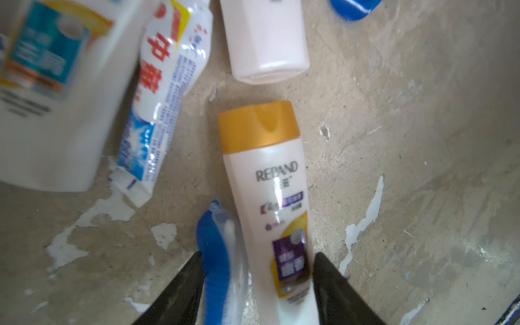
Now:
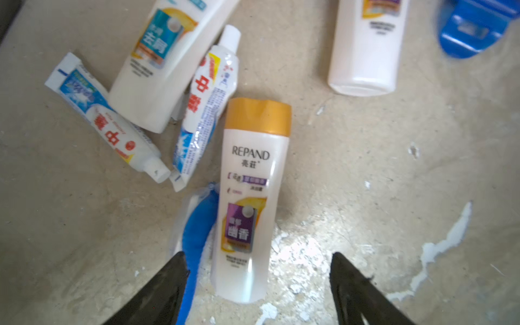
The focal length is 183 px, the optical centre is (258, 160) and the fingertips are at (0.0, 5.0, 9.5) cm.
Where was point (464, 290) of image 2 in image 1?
[385, 260]
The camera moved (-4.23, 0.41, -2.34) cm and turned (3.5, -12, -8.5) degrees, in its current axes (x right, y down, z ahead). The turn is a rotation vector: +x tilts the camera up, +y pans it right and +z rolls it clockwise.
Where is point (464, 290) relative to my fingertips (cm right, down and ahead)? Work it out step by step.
In image 1: (385, 260)
Lens distortion: small
Corrected for the turn = (385, 260) rotated by (-3.5, 12, 8.5) degrees = (438, 322)
Parallax in y = 322 - 290 = 32 px
Pixels from centre = 322 - 160 = 162 px
Depth = (focal length × move down - pixels from centre × move ahead) / parallax = (183 × 0.41 - 162 × (-2.34)) / 32 = (75.03 - (-379.08)) / 32 = 454.11 / 32 = 14.2 cm
Right of the camera ≈ 16.1 cm
Down from the camera ≈ 9.5 cm
Offset = (right, down, depth) - fingertips = (16.1, 9.5, 14.2) - (0.0, 5.0, 9.5) = (16.1, 4.5, 4.7) cm
If I closed now, would that point be between the fingertips? no
